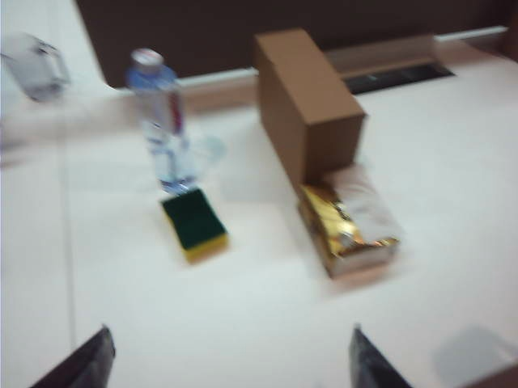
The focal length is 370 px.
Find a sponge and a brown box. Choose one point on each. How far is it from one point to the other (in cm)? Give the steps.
Sponge: pixel (202, 234), depth ~ 55.0 cm
Brown box: pixel (312, 117), depth ~ 50.1 cm
Offset in the image plane ~ 22.8 cm
Depth offset = 55.0 - 50.1 = 4.9 cm
Total distance = sqrt(offset in the image plane**2 + depth offset**2) = sqrt(22.8**2 + 4.9**2) = 23.3 cm
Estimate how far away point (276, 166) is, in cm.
68.3
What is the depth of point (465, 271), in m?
0.556
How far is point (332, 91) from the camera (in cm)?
53.8
